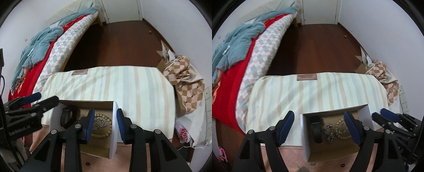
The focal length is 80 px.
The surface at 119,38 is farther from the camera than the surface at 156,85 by nine hundred one millimetres.
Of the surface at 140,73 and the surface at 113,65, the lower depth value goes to the surface at 140,73.
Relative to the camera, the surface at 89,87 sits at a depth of two hundred seventy-nine millimetres.
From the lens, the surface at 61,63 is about four hundred eighty-six millimetres away.
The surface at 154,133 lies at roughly sixty-two millimetres from the camera.
